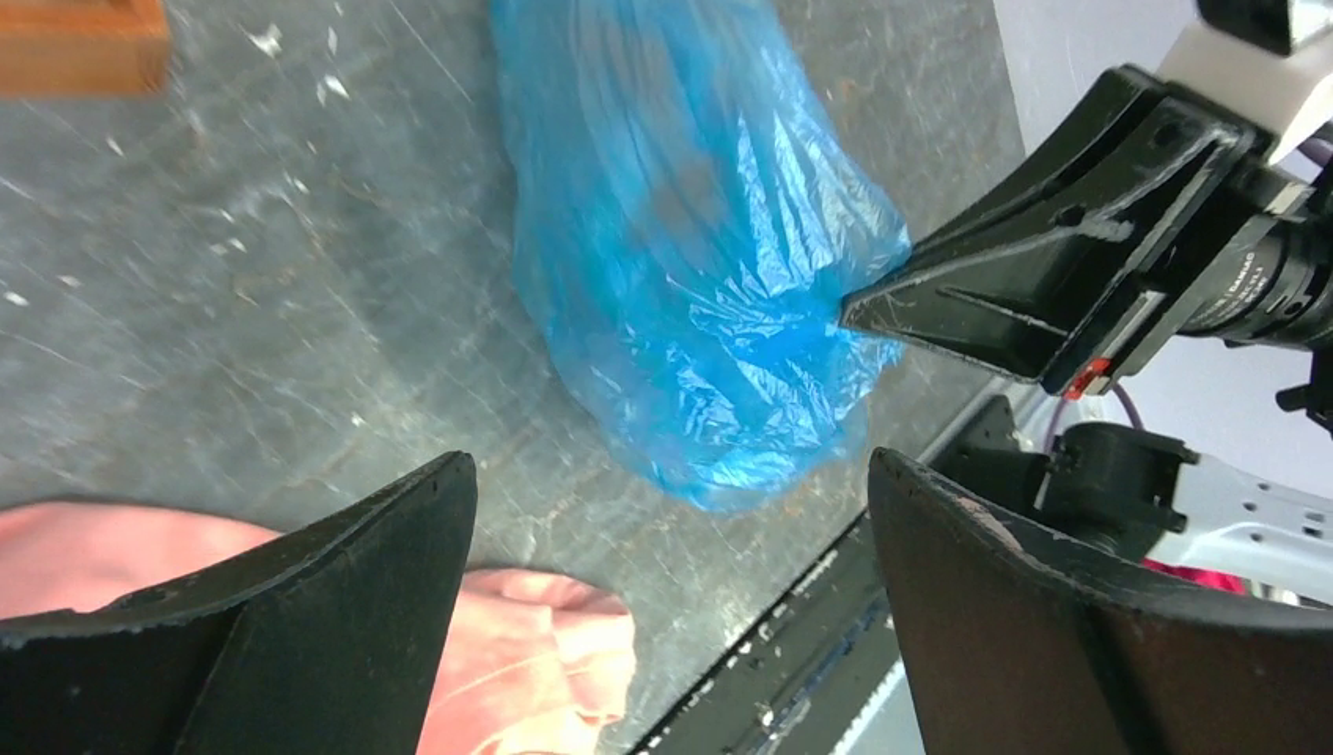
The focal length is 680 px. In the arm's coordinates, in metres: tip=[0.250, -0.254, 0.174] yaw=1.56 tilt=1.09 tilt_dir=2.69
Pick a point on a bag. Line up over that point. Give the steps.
Bag: pixel (692, 252)
Going straight down, the gripper lands at: (418, 444)
Gap right in the image: about 0.050 m
Gap up in the image: about 0.064 m
Image right, in the arm's axes = (cos(yaw), sin(yaw)) = (cos(1.56), sin(1.56)) = (0.011, 1.000)
Image up, in the arm's axes = (-sin(yaw), cos(yaw)) = (-1.000, 0.011)
Move = gap right * image right + gap up * image up = 0.050 * (0.011, 1.000) + 0.064 * (-1.000, 0.011) = (-0.063, 0.051) m
Target = tip + move = (0.250, -0.254) + (-0.063, 0.051) = (0.187, -0.203) m
Length of the move = sqrt((-0.063)^2 + 0.051^2) = 0.081 m
Lined up already (within 0.02 m)? 0.081 >= 0.02, so no
